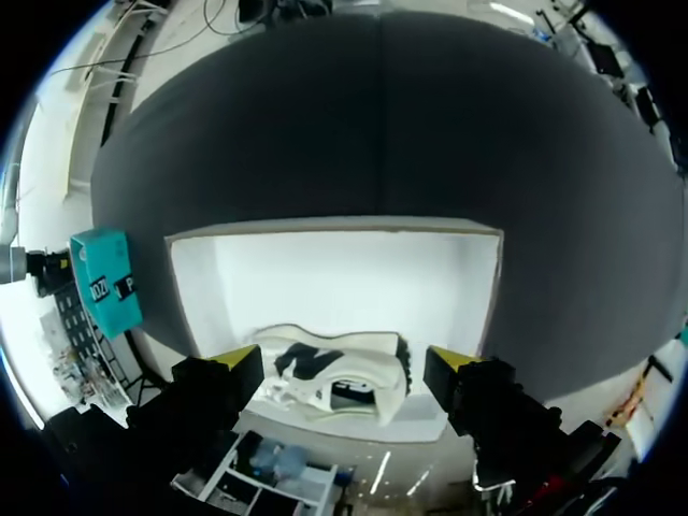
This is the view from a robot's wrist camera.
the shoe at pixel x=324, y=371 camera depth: 25.5 centimeters.
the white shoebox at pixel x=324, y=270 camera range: 30.4 centimeters.
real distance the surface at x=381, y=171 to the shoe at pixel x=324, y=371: 25.1 centimeters.
